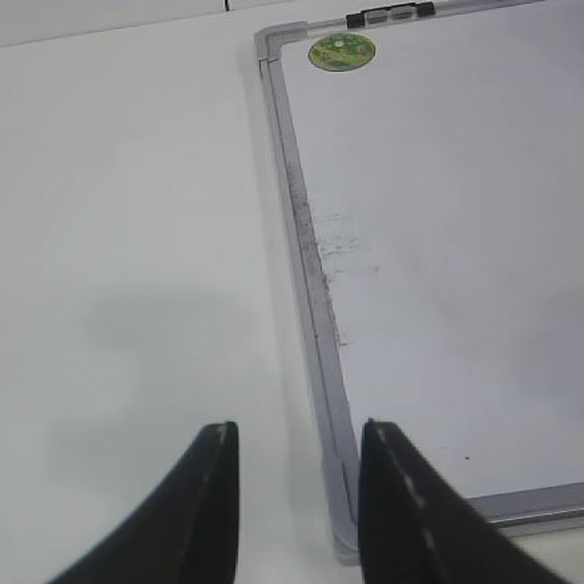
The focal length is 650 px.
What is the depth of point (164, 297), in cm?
41.1
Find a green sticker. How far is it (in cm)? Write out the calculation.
Position in the image: (341, 52)
Endpoints: (310, 52), (374, 52)
Size in pixels = 374 - 310 = 64 px
True size ~ 5.4 cm
Distance from the camera = focal length * true size / size in pixels = 650 * 5.4 / 64 = 54.8 cm
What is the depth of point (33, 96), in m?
0.57
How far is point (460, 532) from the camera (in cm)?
8.1
